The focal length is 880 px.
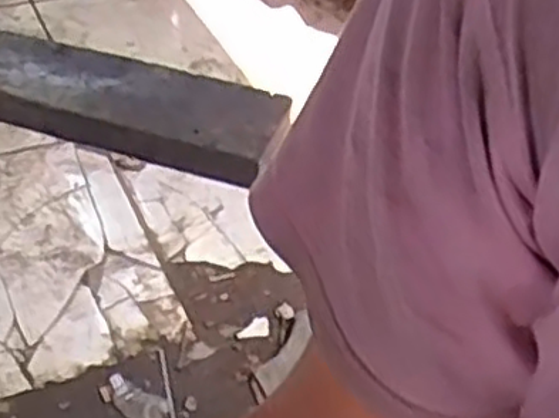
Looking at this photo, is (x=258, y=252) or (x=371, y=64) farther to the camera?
(x=258, y=252)

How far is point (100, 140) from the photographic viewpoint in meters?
1.24

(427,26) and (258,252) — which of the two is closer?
(427,26)

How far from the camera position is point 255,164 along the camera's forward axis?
1.26m

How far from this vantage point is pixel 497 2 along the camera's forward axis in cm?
26.1

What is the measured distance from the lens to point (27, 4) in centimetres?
150.7

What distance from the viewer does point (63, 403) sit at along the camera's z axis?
964 mm

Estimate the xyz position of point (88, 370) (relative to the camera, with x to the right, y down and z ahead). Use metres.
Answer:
(-0.217, 0.184, 0.998)

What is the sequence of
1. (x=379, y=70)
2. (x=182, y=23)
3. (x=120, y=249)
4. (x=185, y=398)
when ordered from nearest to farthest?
(x=379, y=70) < (x=185, y=398) < (x=120, y=249) < (x=182, y=23)

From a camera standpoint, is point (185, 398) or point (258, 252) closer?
point (185, 398)

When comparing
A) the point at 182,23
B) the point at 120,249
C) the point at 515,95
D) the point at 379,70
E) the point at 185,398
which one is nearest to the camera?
the point at 515,95

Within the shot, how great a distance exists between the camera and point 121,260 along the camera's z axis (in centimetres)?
112.2

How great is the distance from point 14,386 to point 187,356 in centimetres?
19.9

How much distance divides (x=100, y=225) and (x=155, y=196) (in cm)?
9.4

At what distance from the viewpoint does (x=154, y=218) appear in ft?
3.90

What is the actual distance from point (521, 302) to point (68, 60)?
3.505 feet

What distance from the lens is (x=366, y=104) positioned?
1.085 feet

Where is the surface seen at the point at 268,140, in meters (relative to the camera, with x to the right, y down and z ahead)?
(-0.017, -0.099, 1.263)

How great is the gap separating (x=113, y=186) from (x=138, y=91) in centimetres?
15.3

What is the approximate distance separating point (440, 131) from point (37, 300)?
2.795 ft

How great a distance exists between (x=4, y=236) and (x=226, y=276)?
11.52 inches

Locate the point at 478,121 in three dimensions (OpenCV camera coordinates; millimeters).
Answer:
(61, -27, 279)

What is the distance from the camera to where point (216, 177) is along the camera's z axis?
1.24 meters
